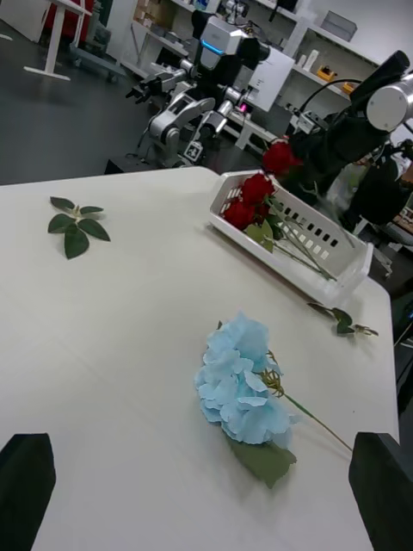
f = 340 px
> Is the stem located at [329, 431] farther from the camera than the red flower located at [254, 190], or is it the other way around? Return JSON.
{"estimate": "red flower"}
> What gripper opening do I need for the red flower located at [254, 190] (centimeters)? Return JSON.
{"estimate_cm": 7.2}
